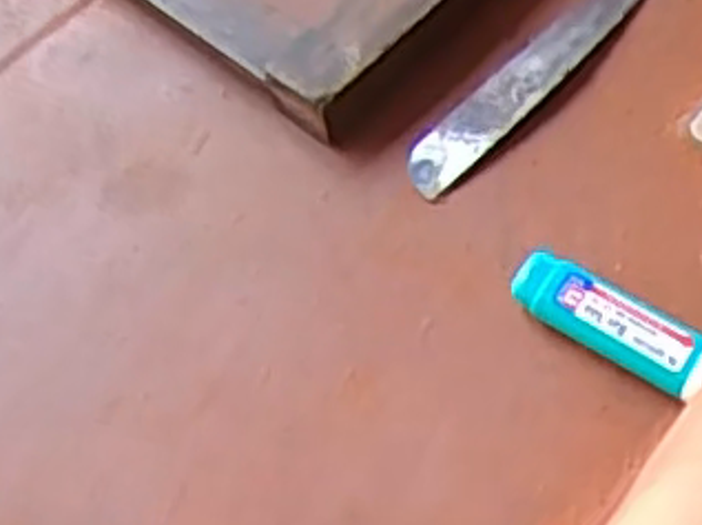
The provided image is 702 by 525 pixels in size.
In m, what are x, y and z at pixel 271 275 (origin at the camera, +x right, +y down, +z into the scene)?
(-0.029, 0.005, 0.465)

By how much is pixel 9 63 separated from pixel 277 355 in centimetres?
17.9

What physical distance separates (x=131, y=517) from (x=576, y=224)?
191 mm

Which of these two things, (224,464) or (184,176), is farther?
(184,176)

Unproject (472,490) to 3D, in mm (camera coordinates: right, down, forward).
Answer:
(42, 78, 426)

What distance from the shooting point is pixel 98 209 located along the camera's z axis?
19.28 inches

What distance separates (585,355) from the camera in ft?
1.439

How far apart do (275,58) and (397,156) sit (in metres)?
0.060

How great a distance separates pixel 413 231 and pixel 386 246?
1.2 cm

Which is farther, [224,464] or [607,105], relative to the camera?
[607,105]

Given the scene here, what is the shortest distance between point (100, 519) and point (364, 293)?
0.393 ft

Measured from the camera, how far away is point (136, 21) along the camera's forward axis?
52.5cm

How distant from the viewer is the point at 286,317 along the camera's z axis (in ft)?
1.501

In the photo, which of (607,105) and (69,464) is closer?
(69,464)

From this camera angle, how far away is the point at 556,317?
1.444 feet

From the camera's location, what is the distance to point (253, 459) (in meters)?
0.436

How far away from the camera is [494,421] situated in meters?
0.437

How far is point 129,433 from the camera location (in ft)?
1.465

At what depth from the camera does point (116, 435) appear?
17.60 inches

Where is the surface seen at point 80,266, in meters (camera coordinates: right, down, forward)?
(-0.100, 0.002, 0.480)

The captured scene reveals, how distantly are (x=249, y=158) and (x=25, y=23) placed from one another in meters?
0.122
